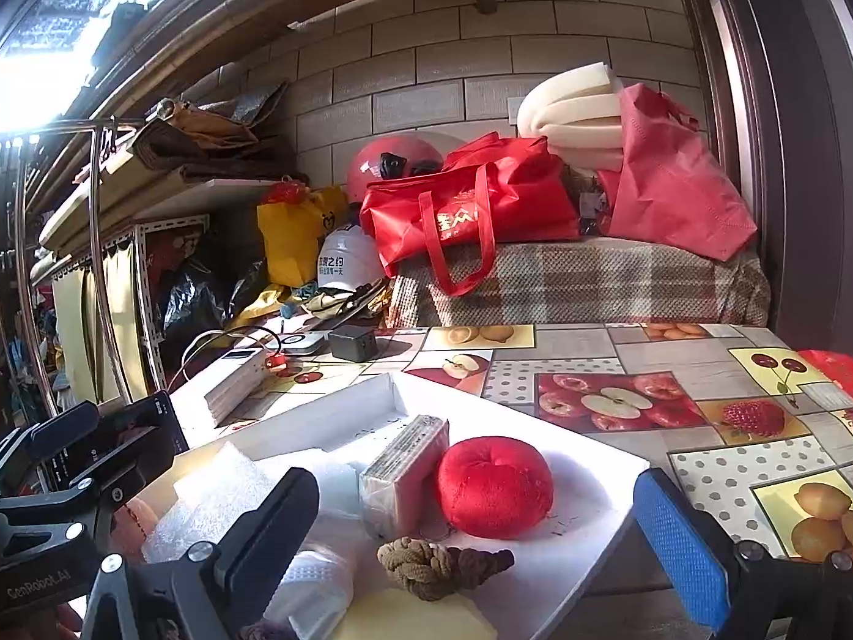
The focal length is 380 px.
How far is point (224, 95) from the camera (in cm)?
90.0
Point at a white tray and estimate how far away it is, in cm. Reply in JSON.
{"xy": [578, 467], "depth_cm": 22.9}
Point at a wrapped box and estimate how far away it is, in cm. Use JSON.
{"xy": [403, 472], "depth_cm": 19.0}
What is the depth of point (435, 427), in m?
0.231
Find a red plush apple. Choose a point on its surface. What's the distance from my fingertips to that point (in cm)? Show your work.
Where the fingertips would meet: pixel (478, 464), depth ≈ 12.9 cm
Red plush apple: pixel (494, 487), depth ≈ 18.6 cm
Forward = object depth - fingertip depth = 18.6 - 12.9 = 5.7 cm
Right of the fingertips ≈ 0.9 cm
Down from the fingertips ≈ 2.8 cm
Distance = sqrt(forward^2 + right^2 + down^2) = sqrt(5.7^2 + 0.9^2 + 2.8^2) = 6.4 cm
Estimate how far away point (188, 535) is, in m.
0.129
